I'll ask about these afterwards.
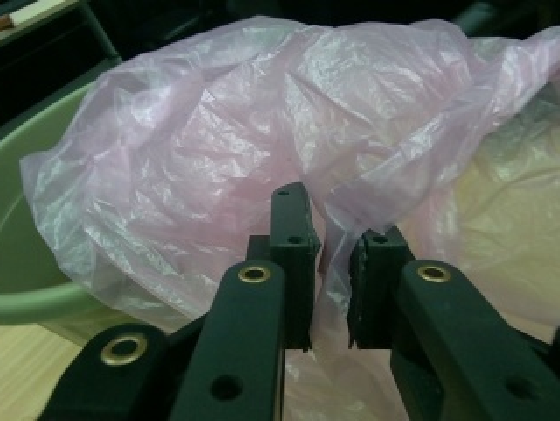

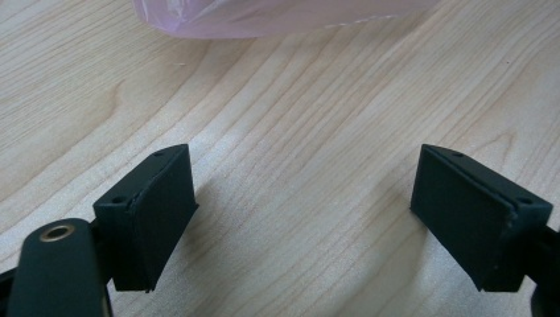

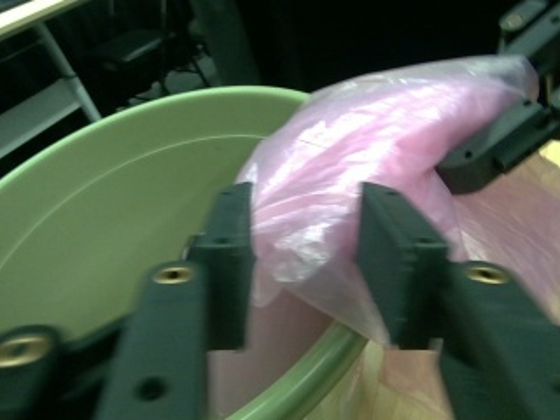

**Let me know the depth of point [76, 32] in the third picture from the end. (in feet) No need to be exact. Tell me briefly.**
Approximately 6 ft.

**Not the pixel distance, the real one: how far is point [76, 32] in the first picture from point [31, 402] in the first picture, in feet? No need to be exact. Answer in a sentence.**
My estimate is 6 ft.

